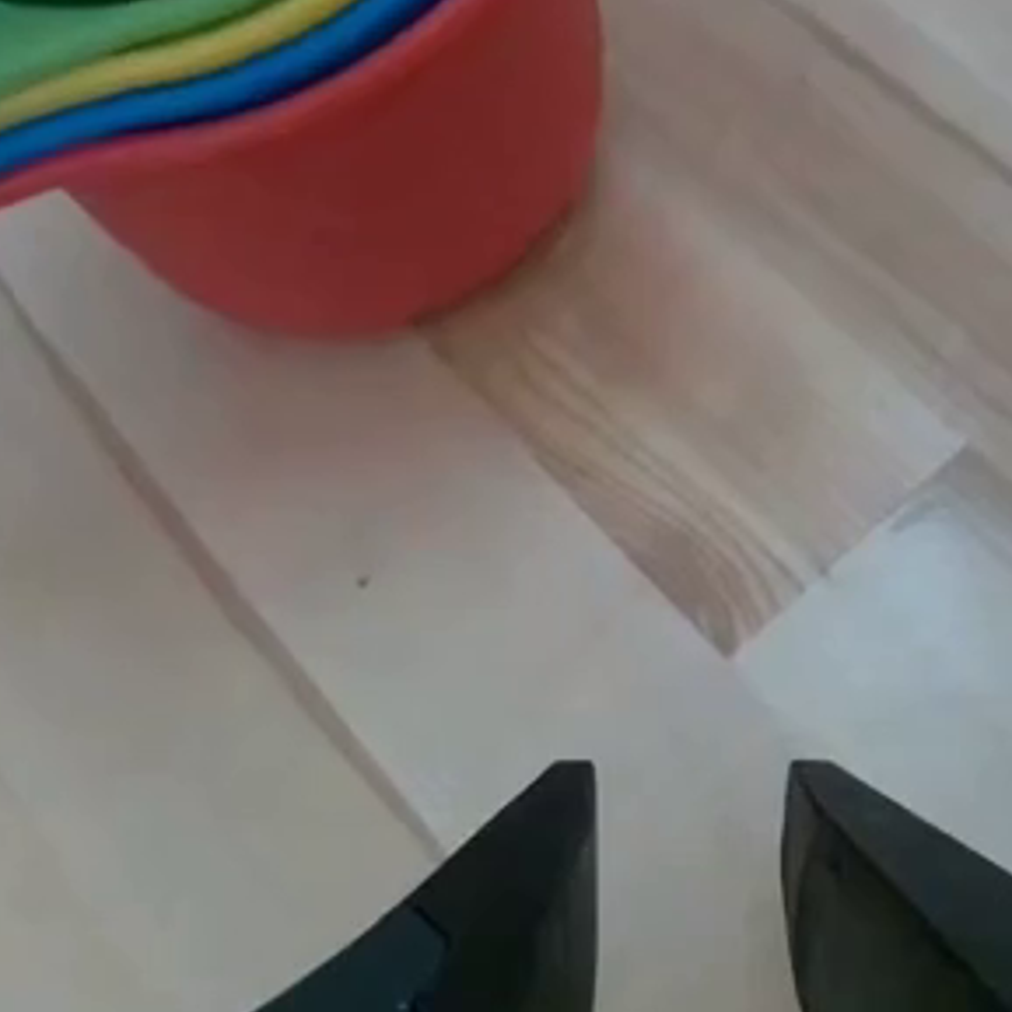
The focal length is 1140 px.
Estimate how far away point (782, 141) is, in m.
0.169
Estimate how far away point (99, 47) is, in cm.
11.4
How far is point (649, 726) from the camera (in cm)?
14.6
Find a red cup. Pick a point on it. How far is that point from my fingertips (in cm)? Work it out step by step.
Where the fingertips would meet: at (694, 814), depth ≈ 10.9 cm
Red cup: at (369, 197), depth ≈ 13.4 cm
Forward = object depth − fingertip depth = 13.4 − 10.9 = 2.5 cm
Right of the fingertips ≈ -3.6 cm
Down from the fingertips ≈ -6.9 cm
Total distance = √(forward² + right² + down²) = √(2.5² + (-3.6)² + (-6.9)²) = 8.2 cm
